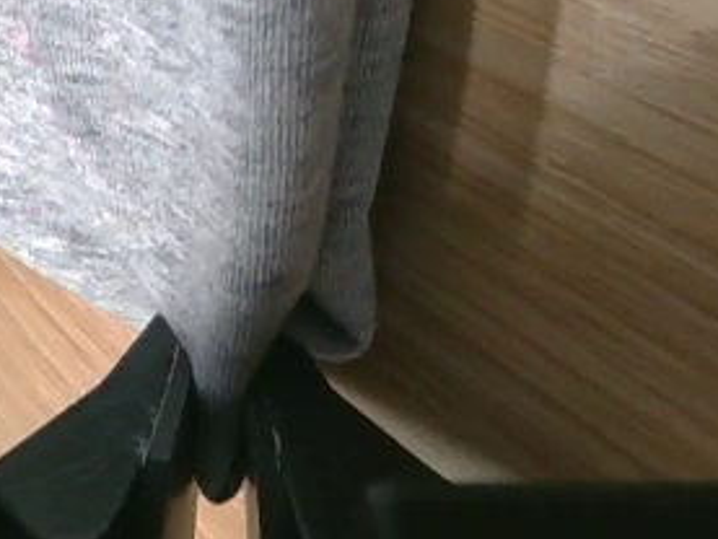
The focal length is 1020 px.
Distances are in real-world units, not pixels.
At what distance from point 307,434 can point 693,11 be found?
0.049 metres

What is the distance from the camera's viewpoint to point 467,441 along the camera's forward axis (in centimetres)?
12.6

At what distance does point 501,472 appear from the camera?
0.123 m

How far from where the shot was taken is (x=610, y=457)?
10.7cm

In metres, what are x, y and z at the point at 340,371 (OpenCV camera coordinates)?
(-0.003, 0.014, 0.142)

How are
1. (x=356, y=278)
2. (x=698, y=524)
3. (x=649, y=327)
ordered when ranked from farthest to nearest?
(x=356, y=278)
(x=649, y=327)
(x=698, y=524)

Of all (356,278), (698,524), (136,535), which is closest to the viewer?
(698,524)

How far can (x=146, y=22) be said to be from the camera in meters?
0.108

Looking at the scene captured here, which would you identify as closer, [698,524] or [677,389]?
[698,524]

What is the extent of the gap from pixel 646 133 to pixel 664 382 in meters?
0.025

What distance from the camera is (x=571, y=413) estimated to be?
10.8 cm

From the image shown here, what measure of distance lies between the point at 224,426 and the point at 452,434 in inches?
1.11

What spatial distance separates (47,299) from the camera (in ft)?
0.789

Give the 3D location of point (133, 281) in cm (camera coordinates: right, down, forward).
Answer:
(-3.2, 0.2, 14.2)

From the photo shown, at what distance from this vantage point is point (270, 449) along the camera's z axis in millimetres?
94

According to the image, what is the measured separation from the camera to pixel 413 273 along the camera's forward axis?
0.118 meters

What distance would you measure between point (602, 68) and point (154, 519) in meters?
0.052

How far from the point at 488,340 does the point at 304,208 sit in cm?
2.6

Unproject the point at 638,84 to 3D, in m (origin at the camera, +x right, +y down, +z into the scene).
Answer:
(0.022, -0.015, 0.082)

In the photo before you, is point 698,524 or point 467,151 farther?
point 467,151

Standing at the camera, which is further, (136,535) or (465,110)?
(465,110)

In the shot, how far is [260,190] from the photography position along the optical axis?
3.92 inches

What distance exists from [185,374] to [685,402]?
5.3cm
